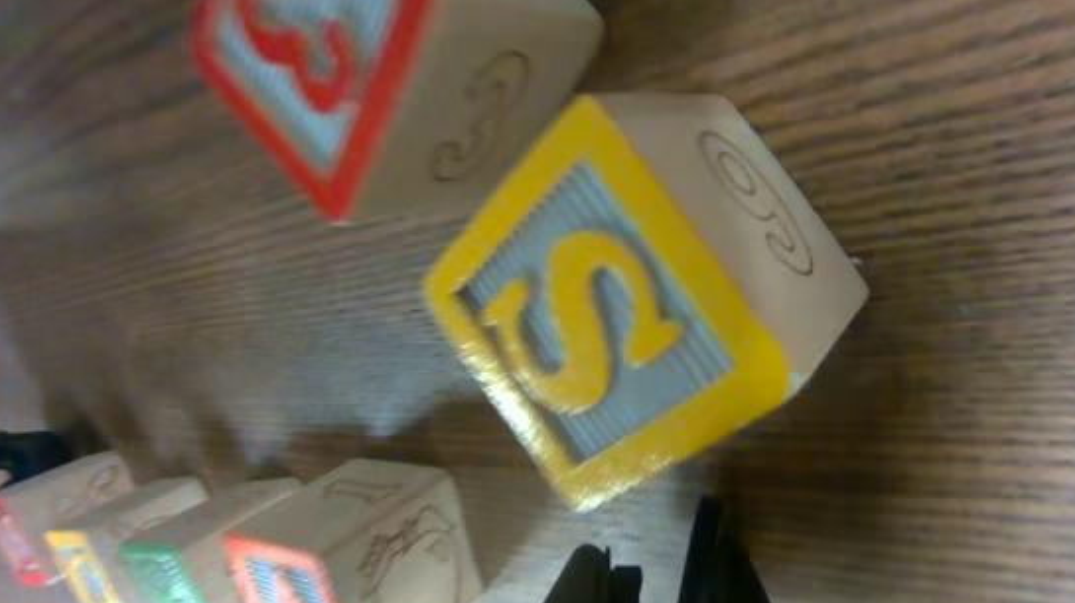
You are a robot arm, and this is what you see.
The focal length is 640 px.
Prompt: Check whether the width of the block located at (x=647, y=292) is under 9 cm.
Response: Yes

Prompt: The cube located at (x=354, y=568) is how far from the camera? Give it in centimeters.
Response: Approximately 10.9 cm.

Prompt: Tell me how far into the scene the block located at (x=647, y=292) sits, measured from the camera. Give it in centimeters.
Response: Depth: 5.6 cm.

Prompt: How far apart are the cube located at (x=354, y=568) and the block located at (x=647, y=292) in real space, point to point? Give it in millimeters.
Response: Roughly 83 mm.

